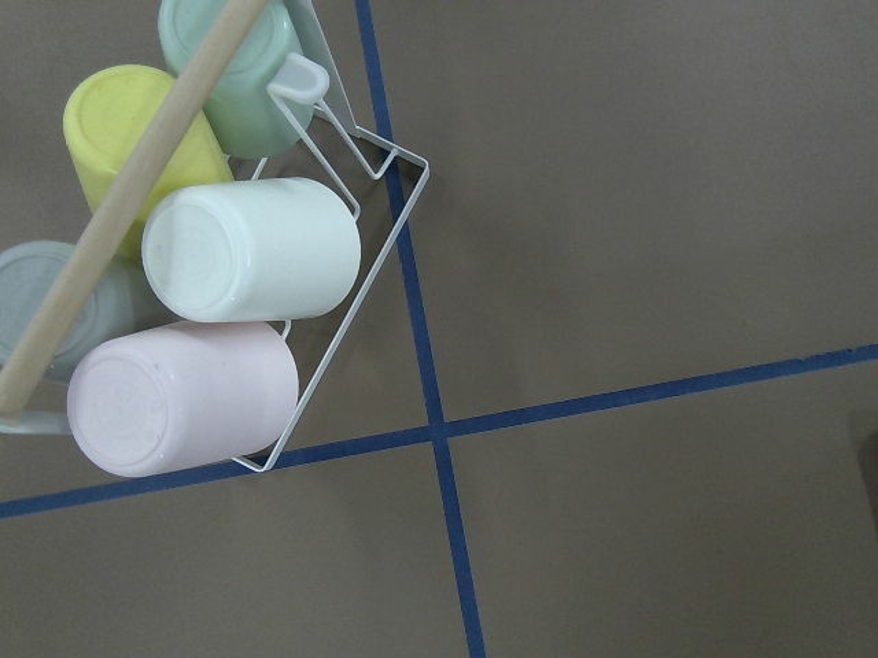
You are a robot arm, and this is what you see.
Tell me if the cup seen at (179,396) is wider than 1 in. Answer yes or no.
Yes.
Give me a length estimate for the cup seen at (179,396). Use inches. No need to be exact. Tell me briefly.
4 in.
